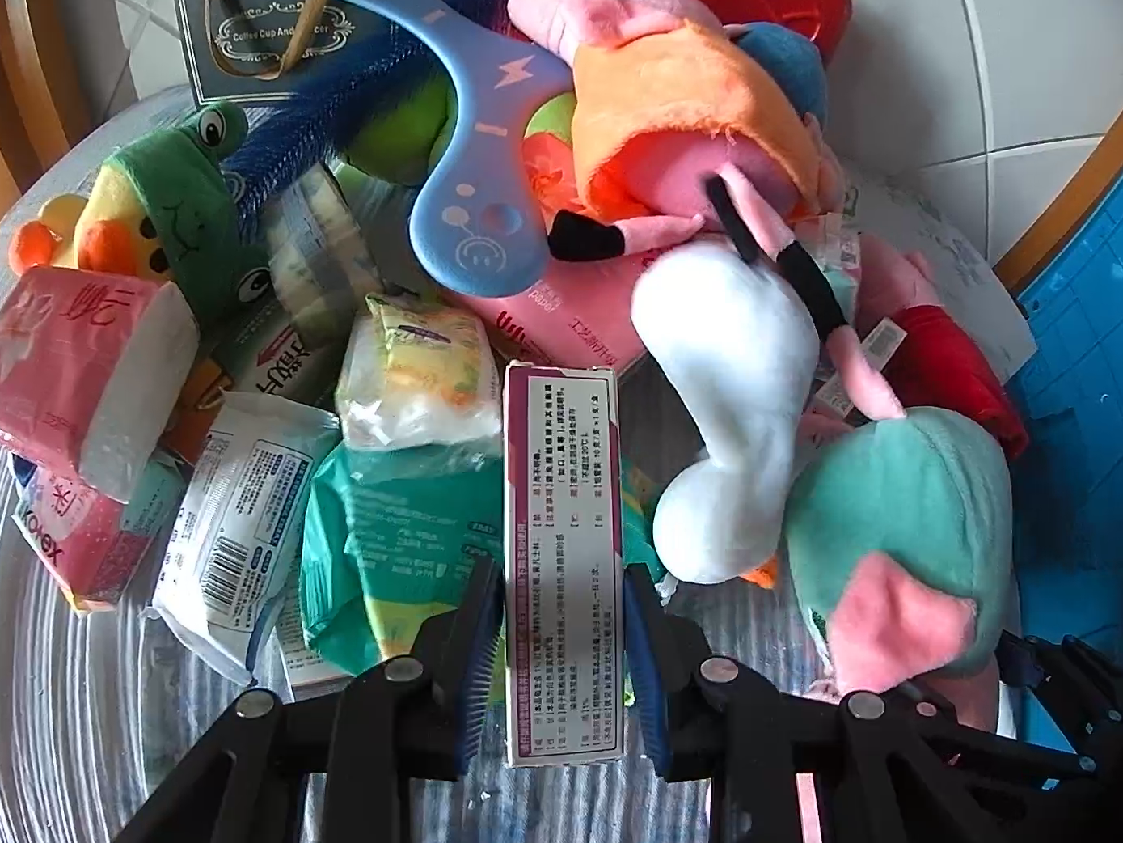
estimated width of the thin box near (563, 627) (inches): 1.1
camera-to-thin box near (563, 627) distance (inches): 4.4
